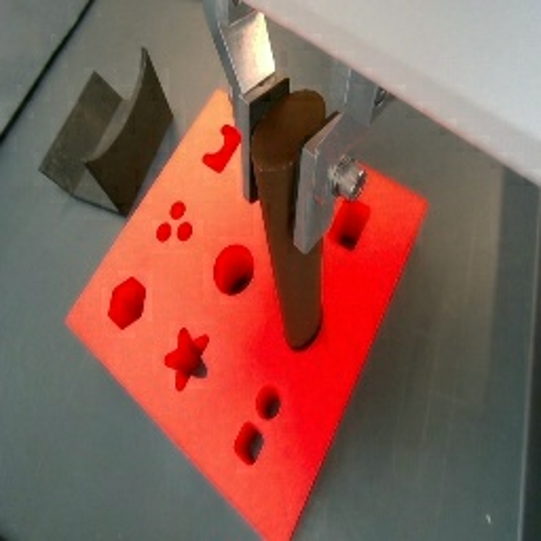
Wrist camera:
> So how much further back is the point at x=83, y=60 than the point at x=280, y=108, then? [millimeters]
Approx. 349 millimetres.
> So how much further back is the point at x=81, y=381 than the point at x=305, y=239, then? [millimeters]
Approx. 191 millimetres.
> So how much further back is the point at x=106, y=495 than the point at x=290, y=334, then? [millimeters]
Approx. 49 millimetres.
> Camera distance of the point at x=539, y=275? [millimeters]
Approx. 285 millimetres.
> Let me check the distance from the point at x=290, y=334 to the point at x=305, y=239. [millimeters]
Approx. 112 millimetres.
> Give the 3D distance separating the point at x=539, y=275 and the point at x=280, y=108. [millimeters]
Approx. 285 millimetres.
